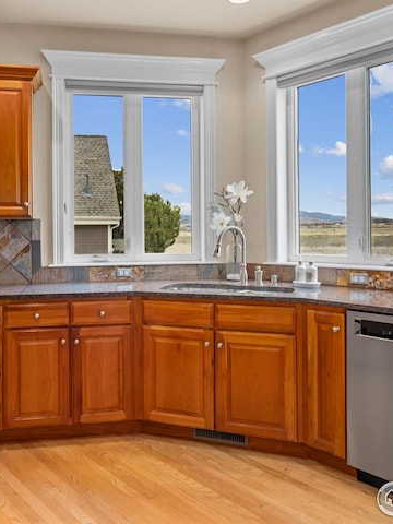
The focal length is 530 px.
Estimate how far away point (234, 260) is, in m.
3.826
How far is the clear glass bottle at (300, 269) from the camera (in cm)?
319.6
